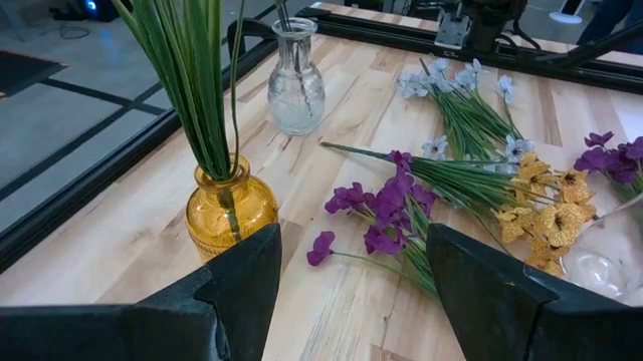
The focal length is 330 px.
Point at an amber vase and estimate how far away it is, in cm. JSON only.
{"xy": [231, 210], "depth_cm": 20.7}
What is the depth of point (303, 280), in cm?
29.0
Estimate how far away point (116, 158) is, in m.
0.38
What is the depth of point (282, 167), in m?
0.39
